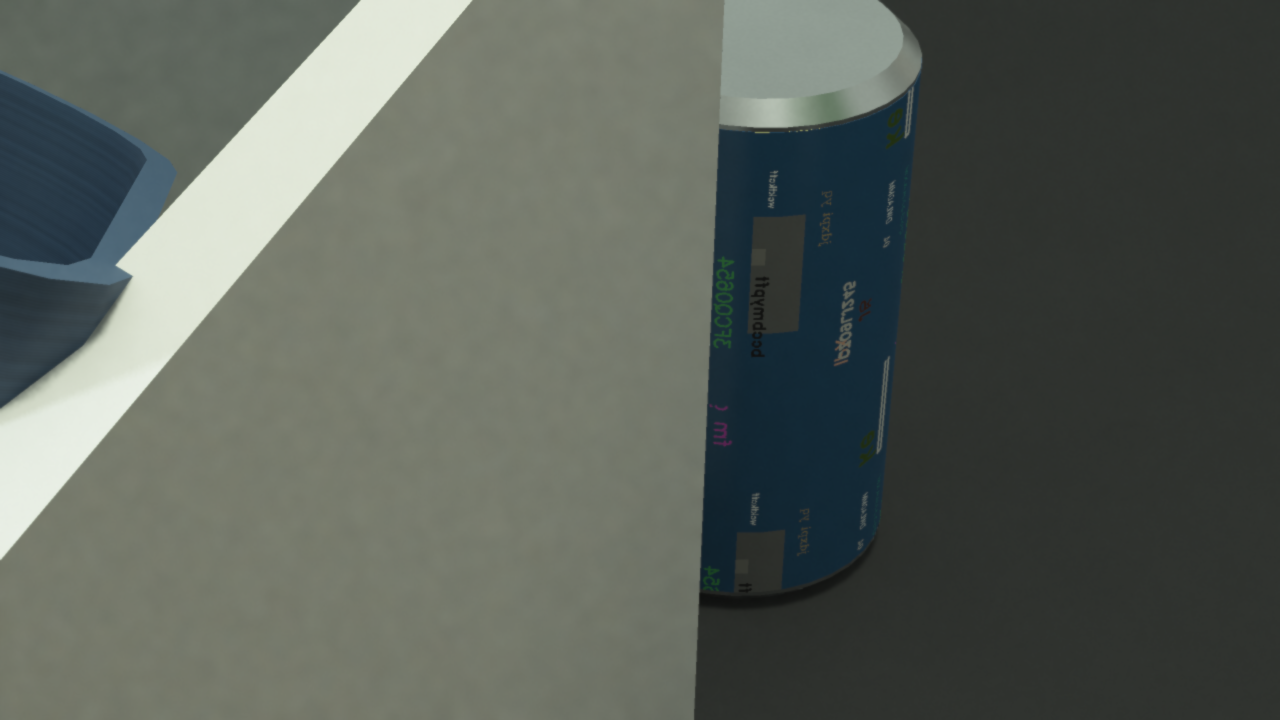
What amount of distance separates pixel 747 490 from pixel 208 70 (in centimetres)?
15.4

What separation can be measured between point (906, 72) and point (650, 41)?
13.4 cm

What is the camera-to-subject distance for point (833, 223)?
501 mm

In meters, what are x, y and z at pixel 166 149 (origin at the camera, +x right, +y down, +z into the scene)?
(-0.084, -0.037, 0.454)

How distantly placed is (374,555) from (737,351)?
8.69 inches

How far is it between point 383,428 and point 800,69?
22.0 cm

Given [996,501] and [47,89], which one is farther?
[996,501]

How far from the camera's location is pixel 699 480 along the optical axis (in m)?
0.47

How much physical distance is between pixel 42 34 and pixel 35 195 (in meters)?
0.09

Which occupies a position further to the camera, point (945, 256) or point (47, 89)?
point (945, 256)

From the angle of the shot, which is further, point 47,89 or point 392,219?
point 47,89

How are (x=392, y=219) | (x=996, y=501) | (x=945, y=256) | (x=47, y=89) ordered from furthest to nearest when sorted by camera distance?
(x=945, y=256) > (x=996, y=501) > (x=47, y=89) > (x=392, y=219)

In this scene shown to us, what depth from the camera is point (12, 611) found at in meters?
0.21

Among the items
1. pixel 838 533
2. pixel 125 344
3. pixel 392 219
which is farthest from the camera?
pixel 838 533

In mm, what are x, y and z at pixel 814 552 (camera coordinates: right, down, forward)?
(37, 41, 548)

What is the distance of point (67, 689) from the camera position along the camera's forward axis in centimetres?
22.7

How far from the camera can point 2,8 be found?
44.9 cm

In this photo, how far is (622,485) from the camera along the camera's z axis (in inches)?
16.24

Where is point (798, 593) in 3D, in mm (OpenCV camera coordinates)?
(34, 51, 556)

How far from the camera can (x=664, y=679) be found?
1.548 feet

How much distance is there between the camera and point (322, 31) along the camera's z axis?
0.43 meters

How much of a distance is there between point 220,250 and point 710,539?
0.30 meters

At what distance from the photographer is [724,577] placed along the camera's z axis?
1.792ft
